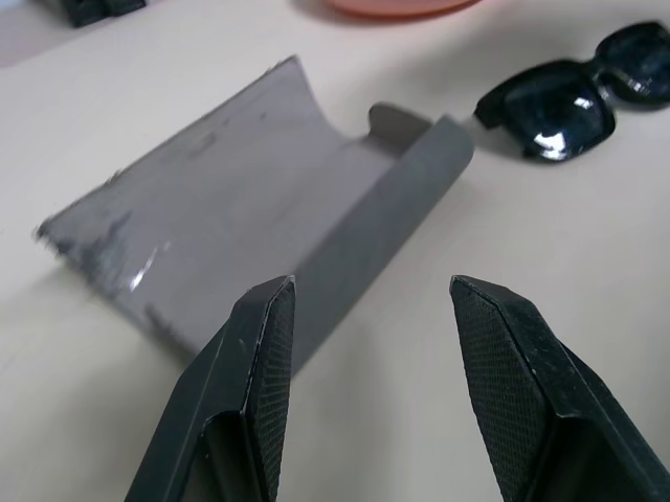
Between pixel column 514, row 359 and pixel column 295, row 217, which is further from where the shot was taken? pixel column 295, row 217
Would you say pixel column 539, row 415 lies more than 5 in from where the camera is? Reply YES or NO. NO
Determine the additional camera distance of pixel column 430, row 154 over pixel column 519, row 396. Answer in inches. 4.5 in
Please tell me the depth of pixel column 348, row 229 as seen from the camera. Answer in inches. 6.2 in
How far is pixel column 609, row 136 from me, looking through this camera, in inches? 9.6 in
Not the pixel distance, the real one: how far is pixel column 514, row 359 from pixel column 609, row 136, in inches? 9.3 in
